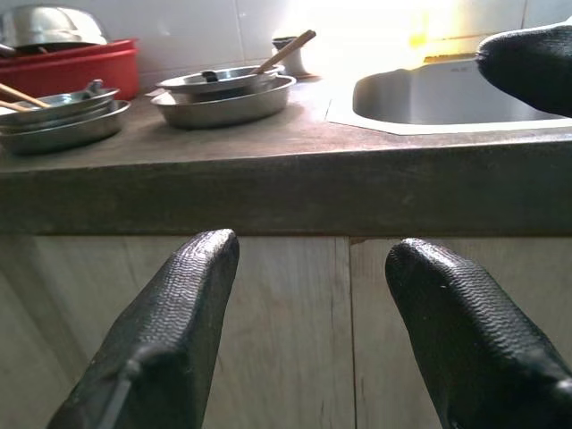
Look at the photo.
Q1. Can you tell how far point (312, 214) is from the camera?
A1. 13.0 inches

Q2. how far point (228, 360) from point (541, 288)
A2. 15.1 inches

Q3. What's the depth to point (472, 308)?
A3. 2.6 inches

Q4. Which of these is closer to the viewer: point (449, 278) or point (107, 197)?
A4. Point (449, 278)

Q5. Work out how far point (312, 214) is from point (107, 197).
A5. 8.1 inches

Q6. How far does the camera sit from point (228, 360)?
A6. 19.7 inches

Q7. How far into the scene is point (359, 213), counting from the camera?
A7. 12.7 inches

